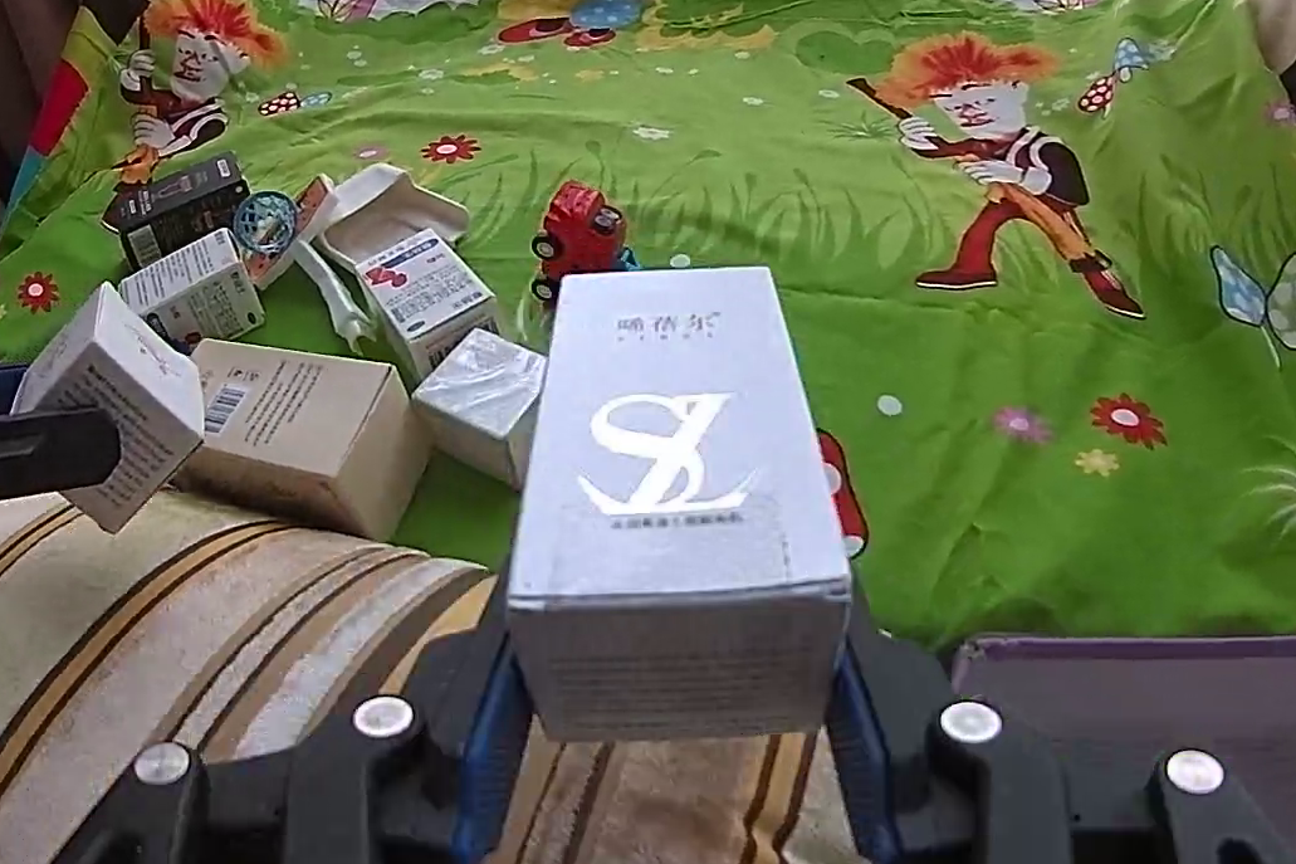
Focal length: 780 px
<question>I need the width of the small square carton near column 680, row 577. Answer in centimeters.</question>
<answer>4.0</answer>
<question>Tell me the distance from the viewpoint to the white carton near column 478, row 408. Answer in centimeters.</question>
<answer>26.6</answer>
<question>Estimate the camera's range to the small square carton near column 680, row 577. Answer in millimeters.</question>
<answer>86</answer>
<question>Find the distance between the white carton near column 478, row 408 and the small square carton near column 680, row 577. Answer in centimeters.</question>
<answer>19.3</answer>
